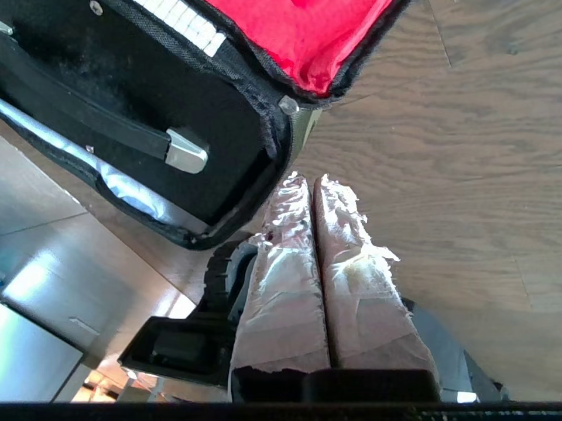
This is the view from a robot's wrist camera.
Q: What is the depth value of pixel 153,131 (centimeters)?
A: approximately 27.6 centimeters
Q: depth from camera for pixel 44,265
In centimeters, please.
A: approximately 122.0 centimeters
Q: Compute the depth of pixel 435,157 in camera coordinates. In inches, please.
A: approximately 15.4 inches
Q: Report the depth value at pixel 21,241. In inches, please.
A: approximately 43.8 inches
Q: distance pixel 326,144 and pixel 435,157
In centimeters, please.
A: approximately 11.8 centimeters
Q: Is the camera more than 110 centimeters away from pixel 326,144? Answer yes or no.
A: no
